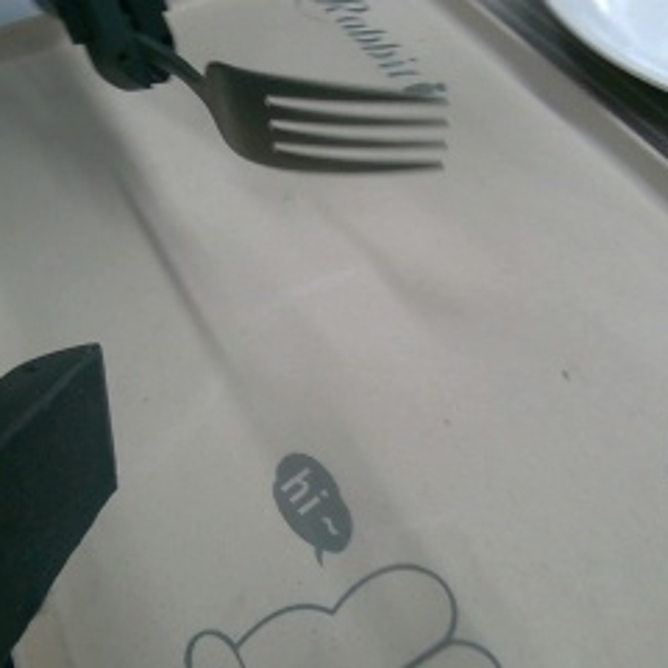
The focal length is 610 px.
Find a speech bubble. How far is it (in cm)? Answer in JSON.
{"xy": [304, 491], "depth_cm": 18.2}
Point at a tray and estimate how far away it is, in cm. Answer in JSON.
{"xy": [399, 340], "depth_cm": 20.8}
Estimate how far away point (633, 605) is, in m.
0.165
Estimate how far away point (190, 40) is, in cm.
29.4
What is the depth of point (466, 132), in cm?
26.1
